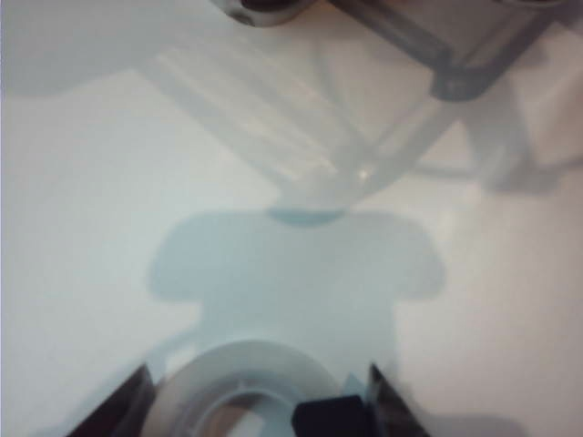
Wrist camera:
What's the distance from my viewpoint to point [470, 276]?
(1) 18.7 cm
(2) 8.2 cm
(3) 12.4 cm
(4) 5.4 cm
(3)
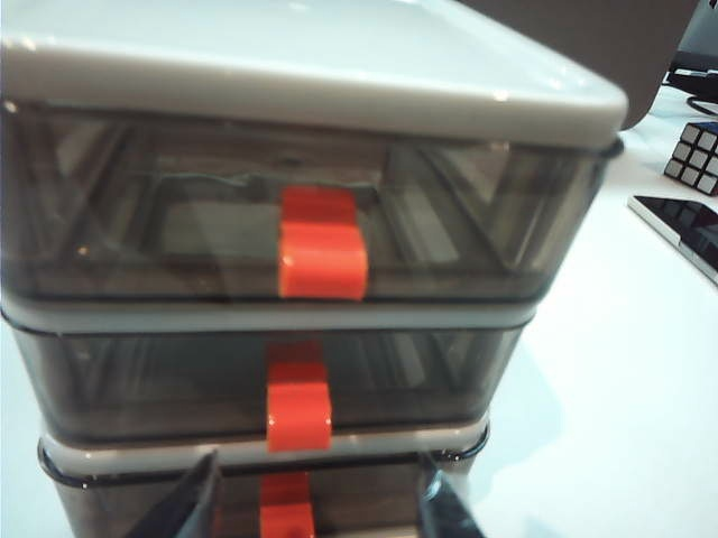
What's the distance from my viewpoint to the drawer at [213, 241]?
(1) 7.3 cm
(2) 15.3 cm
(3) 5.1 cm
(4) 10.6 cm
(4)
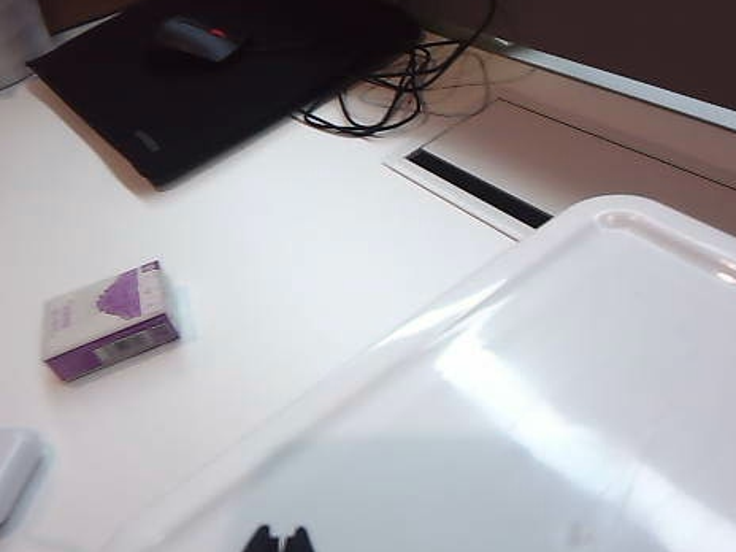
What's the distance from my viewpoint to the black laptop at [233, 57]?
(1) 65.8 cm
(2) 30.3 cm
(1)
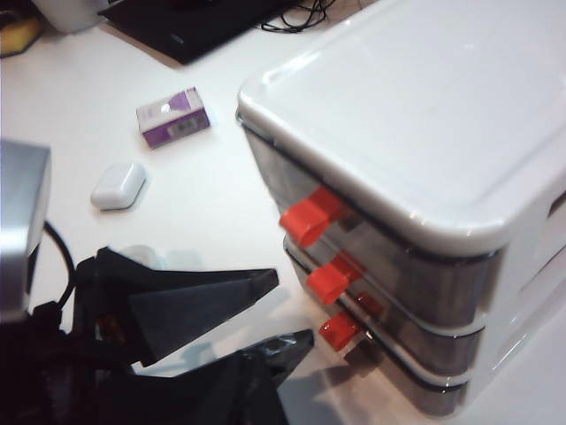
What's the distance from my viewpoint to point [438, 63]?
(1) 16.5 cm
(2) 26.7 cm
(1)
